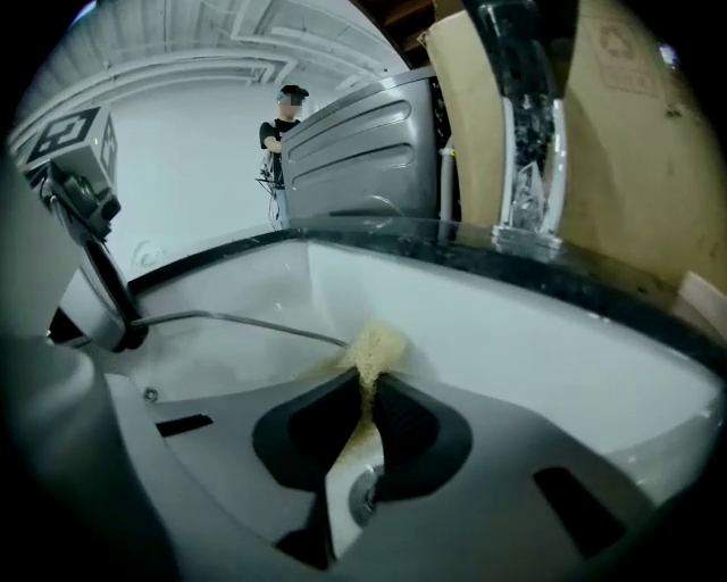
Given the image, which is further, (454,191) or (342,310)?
(454,191)

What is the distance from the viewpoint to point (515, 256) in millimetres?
61

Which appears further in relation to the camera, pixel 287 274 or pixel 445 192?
pixel 445 192

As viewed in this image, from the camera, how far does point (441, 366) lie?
10.8 centimetres

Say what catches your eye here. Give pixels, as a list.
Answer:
- sponge [376, 344]

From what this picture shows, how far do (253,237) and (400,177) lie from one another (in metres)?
0.292

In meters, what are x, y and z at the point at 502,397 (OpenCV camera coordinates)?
(0.084, 0.067, 0.078)

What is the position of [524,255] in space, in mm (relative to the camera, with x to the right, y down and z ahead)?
(72, -15, 62)

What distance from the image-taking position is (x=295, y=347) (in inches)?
6.85

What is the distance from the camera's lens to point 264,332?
0.169 metres

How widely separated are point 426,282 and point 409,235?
0.102 ft

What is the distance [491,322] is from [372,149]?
0.393 m

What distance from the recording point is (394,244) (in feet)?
0.342

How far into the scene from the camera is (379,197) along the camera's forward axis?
1.162 feet

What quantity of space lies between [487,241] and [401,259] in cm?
5.5

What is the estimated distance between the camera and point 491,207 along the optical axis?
14.6cm

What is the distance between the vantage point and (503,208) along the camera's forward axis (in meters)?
0.090

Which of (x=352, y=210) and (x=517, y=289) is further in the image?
(x=352, y=210)
